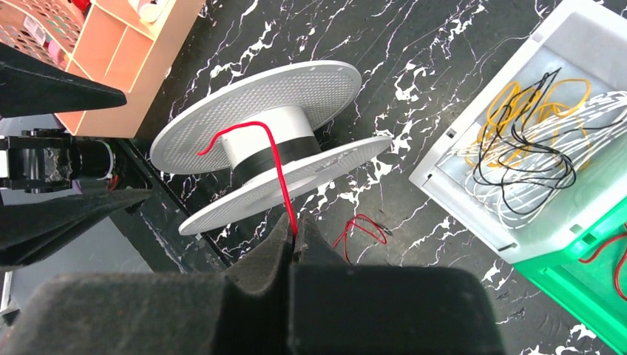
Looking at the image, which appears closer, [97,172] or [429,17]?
[429,17]

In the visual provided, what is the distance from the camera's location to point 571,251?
0.233 metres

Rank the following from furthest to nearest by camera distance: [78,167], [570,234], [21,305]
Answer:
1. [21,305]
2. [78,167]
3. [570,234]

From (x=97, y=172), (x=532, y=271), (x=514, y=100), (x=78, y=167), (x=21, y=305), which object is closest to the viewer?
(x=532, y=271)

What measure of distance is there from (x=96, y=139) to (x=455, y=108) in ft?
1.727

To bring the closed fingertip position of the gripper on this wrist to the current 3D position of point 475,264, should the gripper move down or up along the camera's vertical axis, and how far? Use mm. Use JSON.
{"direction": "down", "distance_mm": 69}

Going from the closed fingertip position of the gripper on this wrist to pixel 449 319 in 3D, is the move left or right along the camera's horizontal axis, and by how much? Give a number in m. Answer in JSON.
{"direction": "right", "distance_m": 0.021}

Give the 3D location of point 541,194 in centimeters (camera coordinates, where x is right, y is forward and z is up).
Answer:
(20.3, 28.3, -1.3)

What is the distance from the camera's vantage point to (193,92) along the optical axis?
0.455 metres

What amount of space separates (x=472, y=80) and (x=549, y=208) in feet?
0.454

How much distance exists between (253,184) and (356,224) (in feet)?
0.652

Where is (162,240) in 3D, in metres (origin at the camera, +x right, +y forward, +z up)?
(-0.237, 0.499, -0.094)

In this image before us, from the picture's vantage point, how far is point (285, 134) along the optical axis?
240mm

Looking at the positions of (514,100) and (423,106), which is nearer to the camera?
(514,100)

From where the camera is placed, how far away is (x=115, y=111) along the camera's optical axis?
17.70 inches

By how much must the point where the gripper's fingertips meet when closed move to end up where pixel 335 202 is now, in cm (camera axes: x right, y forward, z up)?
(3.3, 23.4, -0.8)

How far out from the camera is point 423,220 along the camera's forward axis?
1.134ft

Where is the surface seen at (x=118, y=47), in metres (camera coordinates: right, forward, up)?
(-0.257, 0.418, 0.175)

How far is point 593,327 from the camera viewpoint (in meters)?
0.265

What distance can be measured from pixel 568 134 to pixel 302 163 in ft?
0.792

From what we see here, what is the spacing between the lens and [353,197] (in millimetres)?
374

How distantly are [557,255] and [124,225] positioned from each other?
1.903 feet

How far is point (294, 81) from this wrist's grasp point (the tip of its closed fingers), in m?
0.112

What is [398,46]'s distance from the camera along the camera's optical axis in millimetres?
343

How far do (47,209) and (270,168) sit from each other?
0.427ft

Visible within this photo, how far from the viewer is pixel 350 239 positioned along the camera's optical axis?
0.379 m

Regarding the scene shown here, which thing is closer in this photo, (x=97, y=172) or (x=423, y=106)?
(x=423, y=106)
